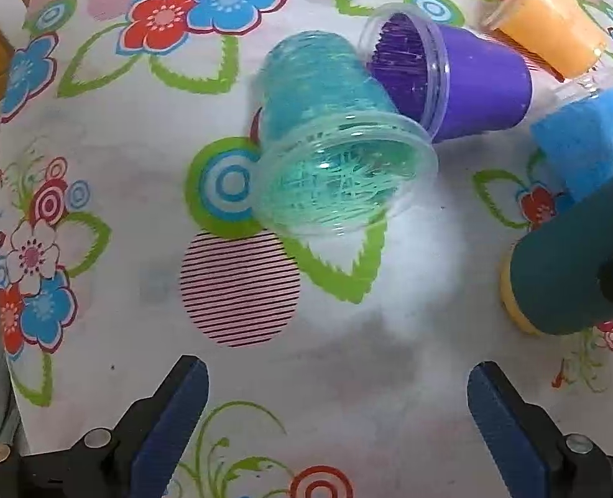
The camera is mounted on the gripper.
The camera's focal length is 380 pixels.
- Give the depth of the spot at pixel [275, 213] relative to the camera. Give it in metres.
- 0.164 meters
- Between the floral tablecloth at [331, 346] and the spot at pixel [319, 74], which is at greater depth?
- the floral tablecloth at [331, 346]
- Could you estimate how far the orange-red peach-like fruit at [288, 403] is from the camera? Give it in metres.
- not in this picture
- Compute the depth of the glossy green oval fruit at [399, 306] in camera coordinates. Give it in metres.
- not in view
